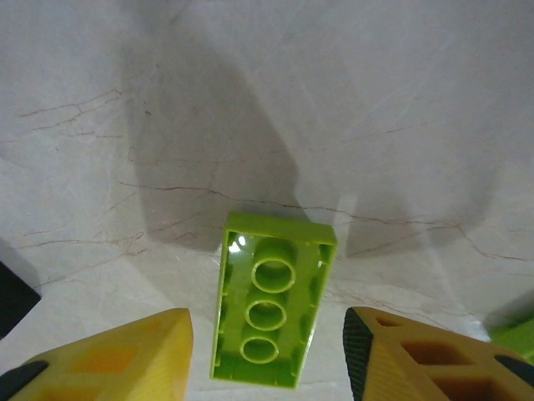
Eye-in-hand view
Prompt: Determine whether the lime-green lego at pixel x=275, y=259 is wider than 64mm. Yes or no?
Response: No.

